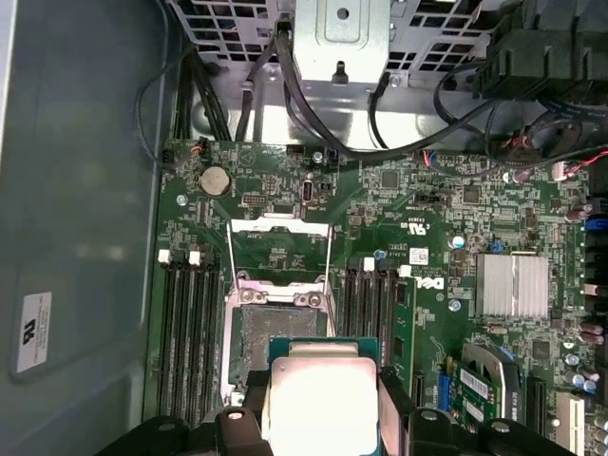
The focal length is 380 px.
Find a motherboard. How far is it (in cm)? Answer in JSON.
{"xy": [454, 270], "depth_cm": 26.2}
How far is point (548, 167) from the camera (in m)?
0.267
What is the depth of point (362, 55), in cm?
18.8
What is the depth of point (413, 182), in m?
0.267
